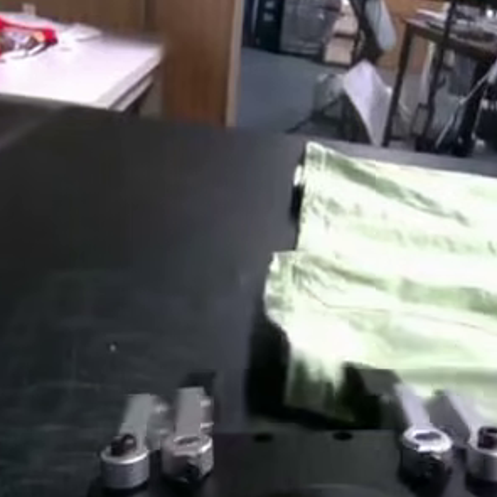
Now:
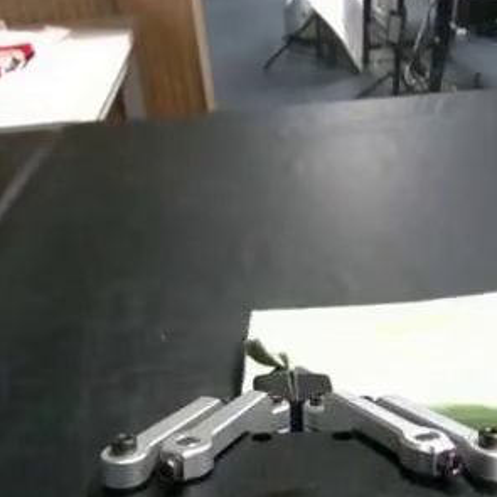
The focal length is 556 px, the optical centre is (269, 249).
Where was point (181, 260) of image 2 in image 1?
[160, 262]
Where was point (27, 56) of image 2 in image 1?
[48, 41]
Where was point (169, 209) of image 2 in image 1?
[160, 206]
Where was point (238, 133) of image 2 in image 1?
[257, 151]
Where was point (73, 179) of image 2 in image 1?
[57, 154]
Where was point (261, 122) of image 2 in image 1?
[286, 146]
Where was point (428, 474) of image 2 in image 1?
on the gripper
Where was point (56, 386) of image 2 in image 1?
out of view
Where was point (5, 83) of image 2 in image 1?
[18, 59]
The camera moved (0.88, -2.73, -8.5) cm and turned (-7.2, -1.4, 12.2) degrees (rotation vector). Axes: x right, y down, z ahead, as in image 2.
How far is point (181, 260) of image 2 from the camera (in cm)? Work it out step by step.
In image 1: (160, 262)
Lens distortion: small
Without the rotation = (160, 262) rotated by (7.2, 1.4, -12.2) degrees = (171, 214)
Shift in y = 214 − 260 = -46 px
Pixels from centre = 214 − 249 = -35 px
Depth = (focal length × move down − pixels from centre × move ahead) ÷ shift = (556 × (-2.73) − (-35) × (-8.5)) ÷ (-46) = (-1517.88 − 297.5) ÷ (-46) = -1815.38 ÷ (-46) = 39.5 cm
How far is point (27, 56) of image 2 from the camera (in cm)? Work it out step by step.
In image 1: (48, 41)
Lens distortion: small
Without the rotation = (48, 41) rotated by (7.2, 1.4, -12.2) degrees = (5, 14)
Shift in y = 14 − 56 = -42 px
Pixels from centre = 14 − 249 = -235 px
Depth = (focal length × move down − pixels from centre × move ahead) ÷ shift = (556 × (-2.73) − (-235) × (-8.5)) ÷ (-42) = (-1517.88 − 1997.5) ÷ (-42) = -3515.38 ÷ (-42) = 83.7 cm
